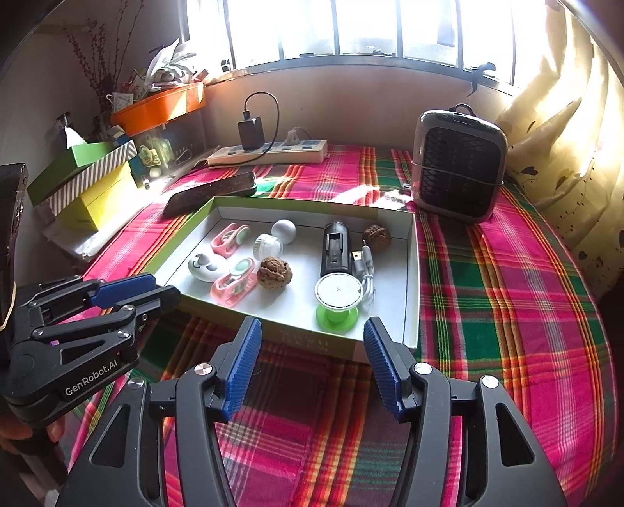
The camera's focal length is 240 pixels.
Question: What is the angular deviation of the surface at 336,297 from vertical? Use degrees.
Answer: roughly 87°

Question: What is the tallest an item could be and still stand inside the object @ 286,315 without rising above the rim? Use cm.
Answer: roughly 3.4 cm

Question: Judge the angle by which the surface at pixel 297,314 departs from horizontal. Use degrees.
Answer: roughly 0°

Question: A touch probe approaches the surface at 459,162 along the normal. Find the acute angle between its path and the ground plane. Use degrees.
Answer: roughly 6°

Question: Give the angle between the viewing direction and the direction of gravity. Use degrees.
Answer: roughly 48°

